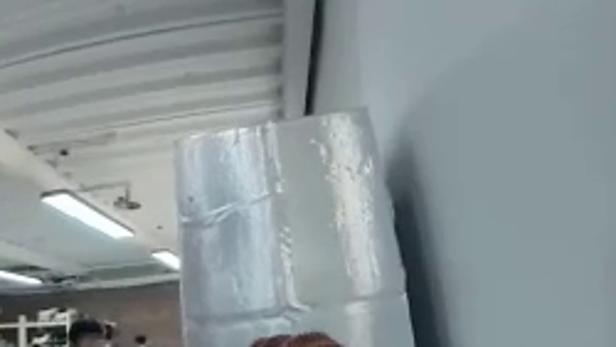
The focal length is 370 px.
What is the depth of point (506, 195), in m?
0.40
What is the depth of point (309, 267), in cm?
57.0
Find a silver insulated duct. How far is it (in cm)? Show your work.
Location: (279, 242)
Opposite edges: (177, 290), (399, 258)
Size in pixels = √((399 − 177)² + (290 − 258)²) = 224 px
Real size ≈ 35.5 cm
Depth = focal length × real size ÷ size in pixels = 370 × 35.5 ÷ 224 = 58.6 cm
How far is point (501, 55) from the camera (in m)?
0.37
